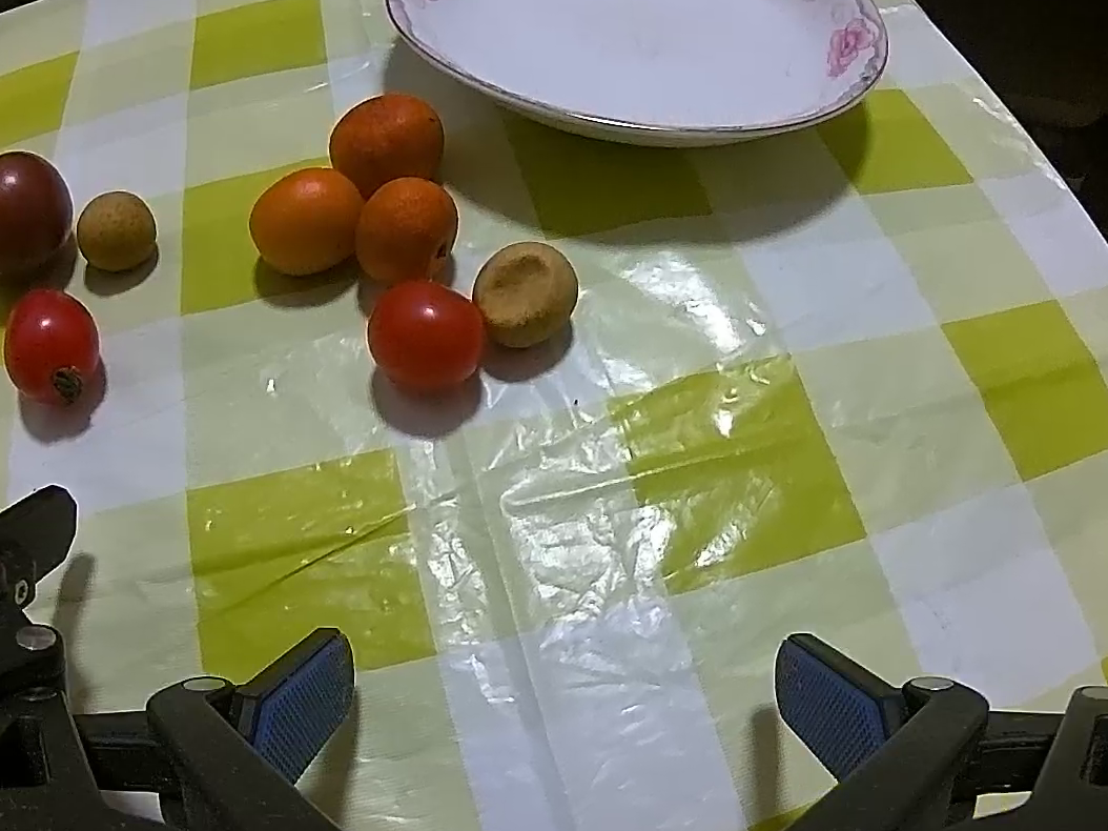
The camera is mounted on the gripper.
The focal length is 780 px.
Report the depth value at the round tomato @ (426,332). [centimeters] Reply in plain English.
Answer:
Around 18.3 cm.
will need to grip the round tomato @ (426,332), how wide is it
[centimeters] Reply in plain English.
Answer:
I'd say 2.9 cm.
